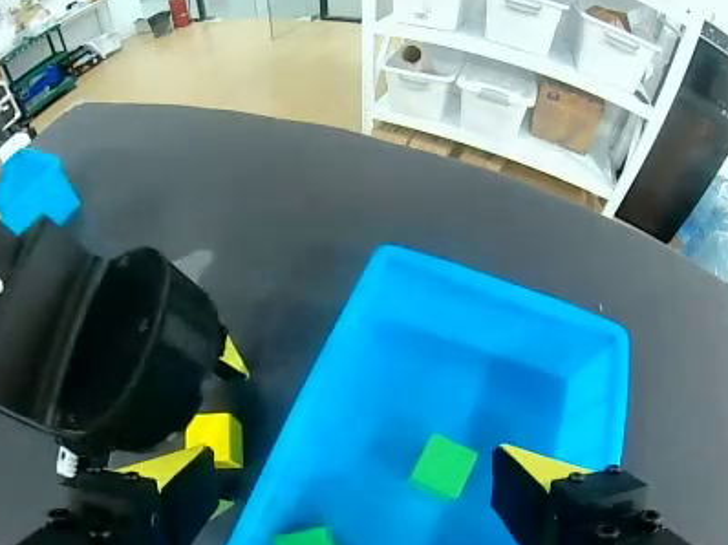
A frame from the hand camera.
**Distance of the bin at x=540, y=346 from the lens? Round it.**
Looks like 23 cm.

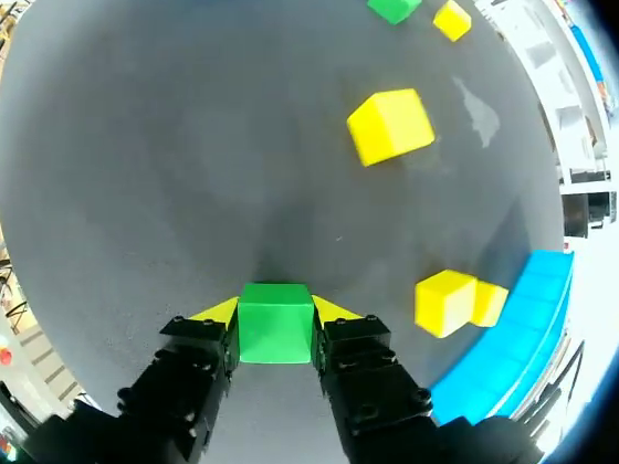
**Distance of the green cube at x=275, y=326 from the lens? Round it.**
Looks like 9 cm.

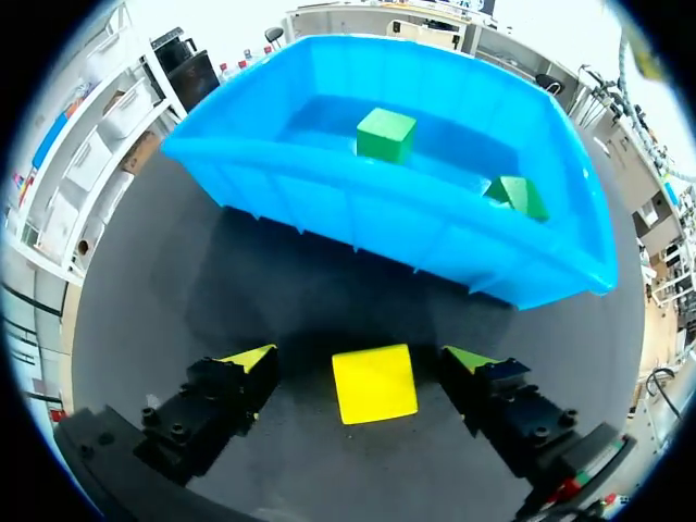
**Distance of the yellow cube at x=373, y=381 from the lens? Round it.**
Looks like 8 cm.

